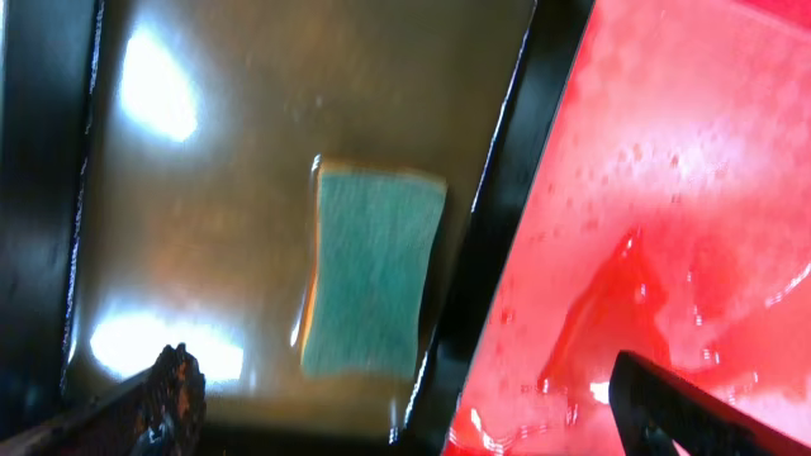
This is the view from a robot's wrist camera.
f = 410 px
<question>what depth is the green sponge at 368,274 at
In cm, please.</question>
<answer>17.6cm.</answer>
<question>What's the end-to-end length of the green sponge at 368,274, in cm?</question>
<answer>9.2cm.</answer>
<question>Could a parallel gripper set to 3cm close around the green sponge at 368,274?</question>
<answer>No.</answer>
